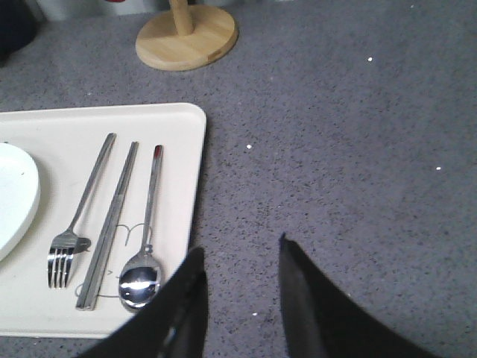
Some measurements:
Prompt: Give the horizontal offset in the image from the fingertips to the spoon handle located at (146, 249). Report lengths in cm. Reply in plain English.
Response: Compared with the fingertips, the spoon handle located at (146, 249) sits off to the side by 8.7 cm left.

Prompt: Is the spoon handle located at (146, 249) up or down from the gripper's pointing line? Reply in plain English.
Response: In the gripper frame, the vertical direction toward the spoon handle located at (146, 249) is down.

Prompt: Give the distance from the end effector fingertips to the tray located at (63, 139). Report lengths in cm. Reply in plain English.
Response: The tray located at (63, 139) sits 38.9 cm from the gripper's fingertips.

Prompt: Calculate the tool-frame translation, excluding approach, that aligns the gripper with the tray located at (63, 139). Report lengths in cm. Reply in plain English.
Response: In the gripper's frame, pointing the fingers straight at the tray located at (63, 139) calls for a shift of 21.0 cm left and 4.9 cm down.

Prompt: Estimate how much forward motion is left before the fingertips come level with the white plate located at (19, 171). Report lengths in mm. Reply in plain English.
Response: The axial distance from the jaws to the white plate located at (19, 171) is 284 mm.

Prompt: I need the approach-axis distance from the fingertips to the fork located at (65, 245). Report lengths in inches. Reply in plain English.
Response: The gripper's remaining advance to be level with the fork located at (65, 245) is 7.5 in.

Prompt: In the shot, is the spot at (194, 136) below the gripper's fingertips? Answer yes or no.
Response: No.

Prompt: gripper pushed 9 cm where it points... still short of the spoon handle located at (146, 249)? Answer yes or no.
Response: yes

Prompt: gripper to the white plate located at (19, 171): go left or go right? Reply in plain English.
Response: To bring the tool in line with the white plate located at (19, 171), nudge it left.

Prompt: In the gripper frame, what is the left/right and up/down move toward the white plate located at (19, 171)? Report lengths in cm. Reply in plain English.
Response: Aligning the claw with the white plate located at (19, 171) in the gripper frame takes 24.6 cm left and 7.5 cm down.

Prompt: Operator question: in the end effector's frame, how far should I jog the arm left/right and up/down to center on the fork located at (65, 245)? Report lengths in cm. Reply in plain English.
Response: To line the gripper up with the fork located at (65, 245) in its own frame, it should move 15.9 cm left and 11.0 cm down.

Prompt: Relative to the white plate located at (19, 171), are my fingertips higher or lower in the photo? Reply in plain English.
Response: The fingertips are lower in the photo.

